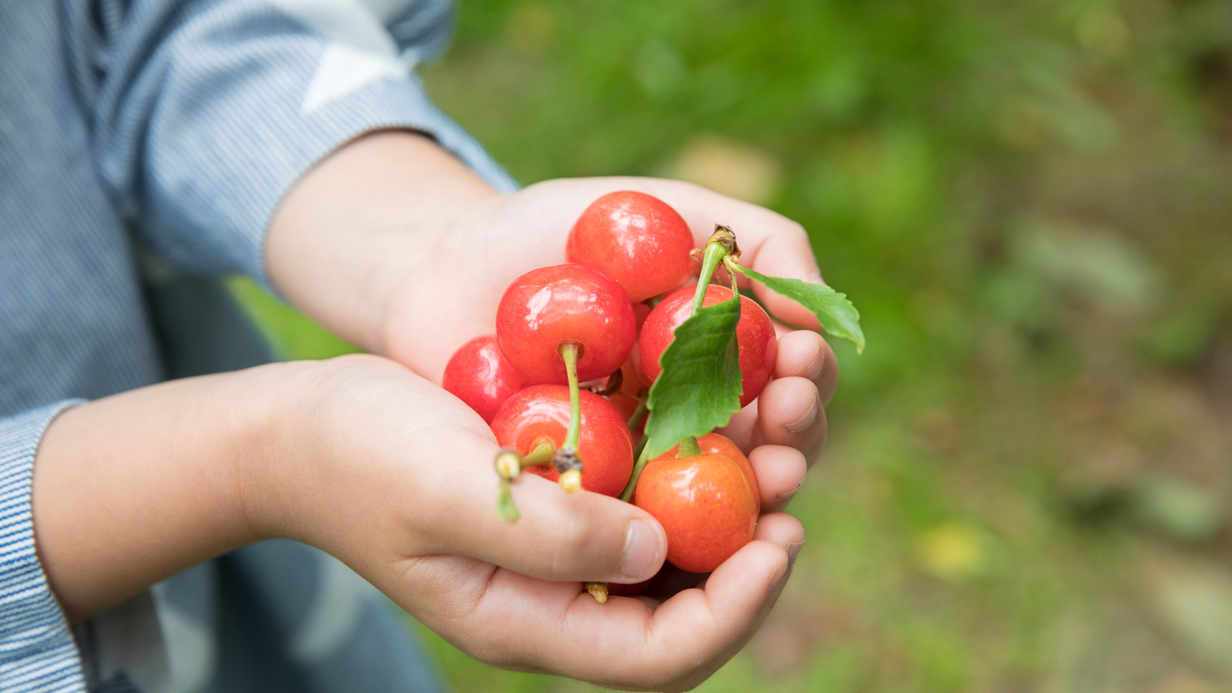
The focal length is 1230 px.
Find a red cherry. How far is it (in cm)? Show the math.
Location: (553, 425)
Opposite edges: (501, 405), (632, 464)
Size in pixels = √((632 - 501)² + (464 - 405)²) = 144 px
True size ≈ 2.3 cm
Distance = focal length × true size / size in pixels = 1230 × 2.3 / 144 = 19.6 cm
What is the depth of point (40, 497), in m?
0.208
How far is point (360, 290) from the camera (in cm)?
24.8
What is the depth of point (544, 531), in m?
0.178
